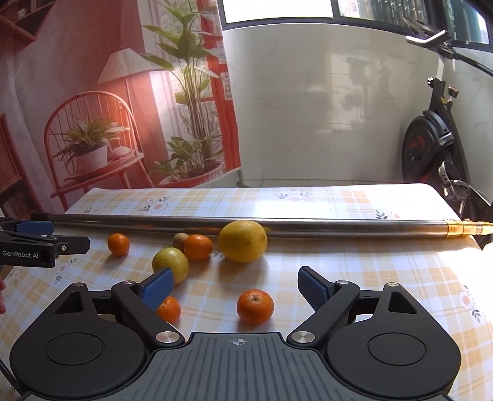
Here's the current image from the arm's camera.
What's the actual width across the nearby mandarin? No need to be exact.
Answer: 4 centimetres
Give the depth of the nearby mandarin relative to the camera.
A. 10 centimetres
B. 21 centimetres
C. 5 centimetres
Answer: B.
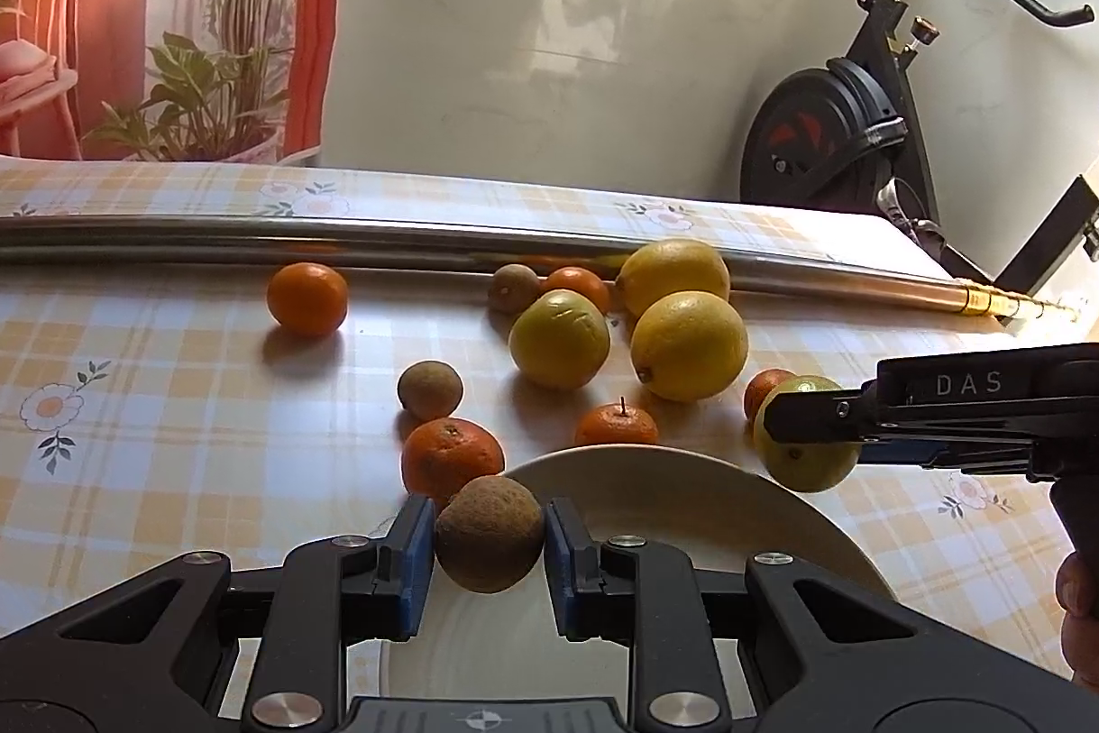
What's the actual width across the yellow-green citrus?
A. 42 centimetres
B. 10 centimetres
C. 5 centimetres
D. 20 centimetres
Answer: C.
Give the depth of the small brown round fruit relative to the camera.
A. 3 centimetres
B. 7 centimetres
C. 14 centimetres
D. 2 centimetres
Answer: C.
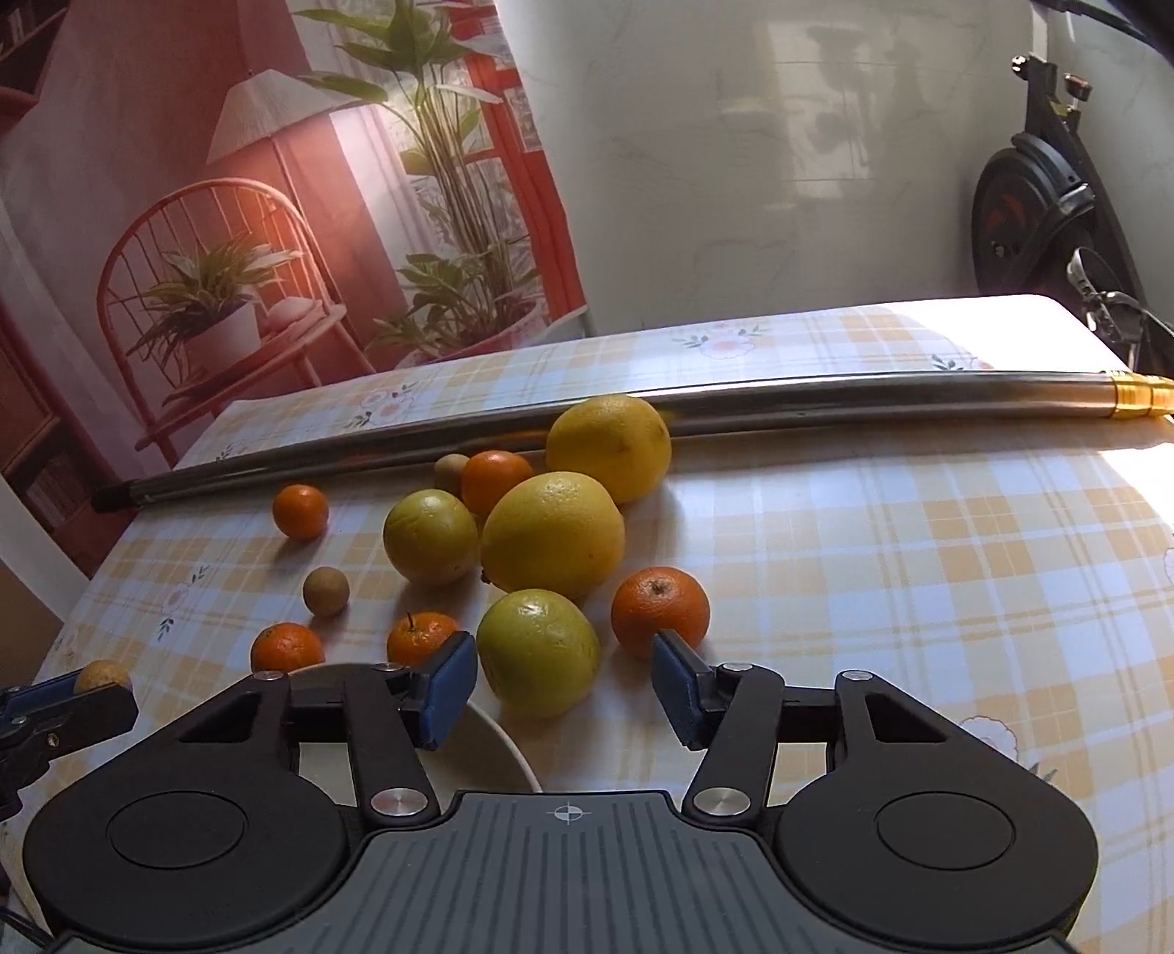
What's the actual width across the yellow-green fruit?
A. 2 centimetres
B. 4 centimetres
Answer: B.
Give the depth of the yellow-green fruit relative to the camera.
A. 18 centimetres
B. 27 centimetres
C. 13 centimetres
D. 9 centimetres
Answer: A.
